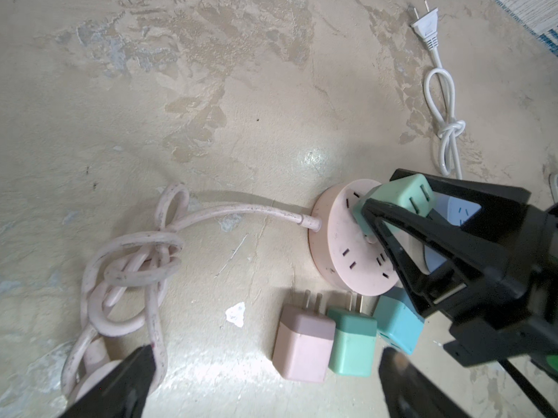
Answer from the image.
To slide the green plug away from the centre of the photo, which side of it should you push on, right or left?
left
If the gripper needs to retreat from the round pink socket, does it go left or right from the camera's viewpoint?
left
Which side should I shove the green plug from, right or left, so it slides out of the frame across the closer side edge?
left
